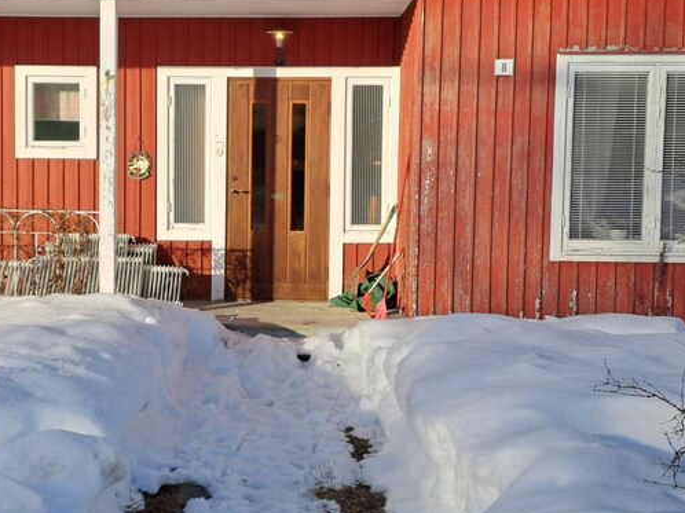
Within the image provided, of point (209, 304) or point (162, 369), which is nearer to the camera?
point (162, 369)

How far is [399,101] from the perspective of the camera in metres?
8.96

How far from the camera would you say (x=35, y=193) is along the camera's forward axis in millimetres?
9131

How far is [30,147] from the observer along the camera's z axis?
9.08 meters

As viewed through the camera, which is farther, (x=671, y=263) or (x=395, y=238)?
(x=395, y=238)

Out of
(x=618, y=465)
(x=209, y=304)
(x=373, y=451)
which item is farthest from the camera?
(x=209, y=304)

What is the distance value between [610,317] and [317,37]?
12.1ft

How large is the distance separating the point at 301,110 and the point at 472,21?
7.58 feet

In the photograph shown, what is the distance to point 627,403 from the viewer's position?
4617mm

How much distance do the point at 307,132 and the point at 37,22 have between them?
2.73 m

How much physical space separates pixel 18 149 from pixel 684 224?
577 cm

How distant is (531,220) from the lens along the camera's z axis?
24.6 feet

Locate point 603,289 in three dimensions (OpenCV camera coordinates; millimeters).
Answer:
(1891, 233, 7566)

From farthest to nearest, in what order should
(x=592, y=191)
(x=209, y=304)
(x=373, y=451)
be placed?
(x=209, y=304), (x=592, y=191), (x=373, y=451)

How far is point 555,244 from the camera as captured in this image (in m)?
7.51

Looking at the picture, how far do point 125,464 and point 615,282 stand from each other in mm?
4319

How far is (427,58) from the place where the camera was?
7301 mm

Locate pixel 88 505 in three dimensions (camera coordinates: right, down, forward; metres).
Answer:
(-0.99, 0.96, 3.81)

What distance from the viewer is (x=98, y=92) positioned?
9025mm

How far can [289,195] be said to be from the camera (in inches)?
363

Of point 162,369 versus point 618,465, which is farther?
point 162,369

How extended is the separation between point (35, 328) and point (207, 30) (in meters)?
4.02

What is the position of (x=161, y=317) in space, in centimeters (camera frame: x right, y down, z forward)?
(-130, 43, 704)
